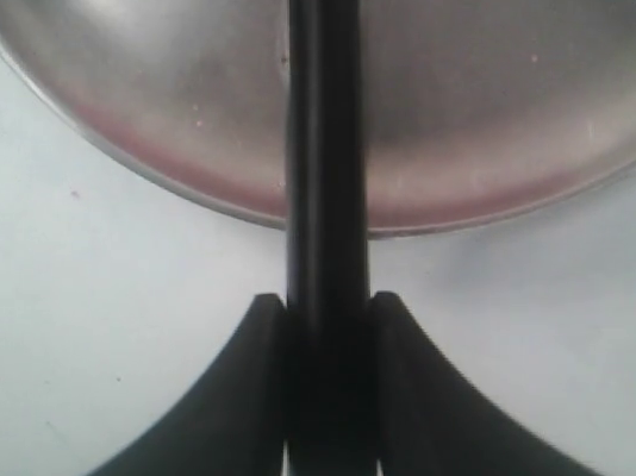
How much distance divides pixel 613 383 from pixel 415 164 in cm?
8.9

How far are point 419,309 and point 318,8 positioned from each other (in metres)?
0.104

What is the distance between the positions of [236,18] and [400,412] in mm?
133

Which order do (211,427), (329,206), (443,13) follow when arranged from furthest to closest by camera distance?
(443,13) > (329,206) > (211,427)

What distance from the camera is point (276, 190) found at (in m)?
0.177

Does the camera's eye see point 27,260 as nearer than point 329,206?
No

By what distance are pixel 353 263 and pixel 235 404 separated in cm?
3.8

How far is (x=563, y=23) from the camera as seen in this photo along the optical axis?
163 millimetres

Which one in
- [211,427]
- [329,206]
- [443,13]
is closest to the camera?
[211,427]

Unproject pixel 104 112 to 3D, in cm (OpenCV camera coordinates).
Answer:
(-6.5, -3.8, 17.8)

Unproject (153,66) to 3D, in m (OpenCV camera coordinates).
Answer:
(-0.050, -0.052, 0.177)

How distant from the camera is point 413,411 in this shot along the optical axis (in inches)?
3.05

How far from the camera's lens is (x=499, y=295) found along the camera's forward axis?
180mm

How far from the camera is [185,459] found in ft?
0.237

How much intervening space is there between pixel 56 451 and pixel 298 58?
0.537 feet

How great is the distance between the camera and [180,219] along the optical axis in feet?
0.612

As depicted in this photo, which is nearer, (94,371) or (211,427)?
(211,427)

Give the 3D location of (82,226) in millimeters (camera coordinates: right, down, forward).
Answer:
(-76, -4, 191)

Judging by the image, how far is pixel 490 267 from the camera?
179 millimetres

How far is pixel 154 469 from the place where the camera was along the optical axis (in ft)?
0.229

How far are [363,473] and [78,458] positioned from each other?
0.554 feet

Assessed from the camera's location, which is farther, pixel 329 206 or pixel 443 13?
pixel 443 13

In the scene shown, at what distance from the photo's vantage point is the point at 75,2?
0.175 metres
